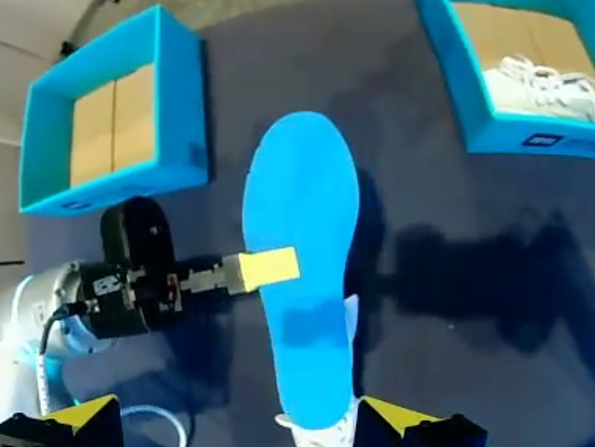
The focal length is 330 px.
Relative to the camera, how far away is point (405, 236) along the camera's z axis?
1.488 ft

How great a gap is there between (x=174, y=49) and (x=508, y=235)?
1.896 ft

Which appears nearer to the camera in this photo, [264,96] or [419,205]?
[419,205]

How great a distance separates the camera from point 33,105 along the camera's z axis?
507mm

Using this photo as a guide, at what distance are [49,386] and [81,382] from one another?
1.727ft

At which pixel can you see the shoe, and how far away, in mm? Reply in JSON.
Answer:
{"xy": [327, 443], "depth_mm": 366}

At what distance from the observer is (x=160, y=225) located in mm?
267

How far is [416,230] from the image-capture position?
0.451 metres

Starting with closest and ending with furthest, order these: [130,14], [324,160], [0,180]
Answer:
[324,160] < [0,180] < [130,14]

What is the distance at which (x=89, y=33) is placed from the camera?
171.8cm

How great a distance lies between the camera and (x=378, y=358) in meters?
0.445

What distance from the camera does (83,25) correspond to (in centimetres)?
173.8

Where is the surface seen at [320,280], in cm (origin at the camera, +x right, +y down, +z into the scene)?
(1.7, 4.0, 23.3)

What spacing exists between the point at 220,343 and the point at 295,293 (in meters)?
0.332

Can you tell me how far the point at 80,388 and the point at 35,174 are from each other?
51.7cm

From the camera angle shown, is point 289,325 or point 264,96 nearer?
point 289,325

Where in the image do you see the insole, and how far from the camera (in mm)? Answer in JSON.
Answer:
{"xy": [303, 258], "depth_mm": 236}

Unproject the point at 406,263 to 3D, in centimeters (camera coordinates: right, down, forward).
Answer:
(15.7, 5.1, 44.9)

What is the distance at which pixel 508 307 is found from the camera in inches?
15.99
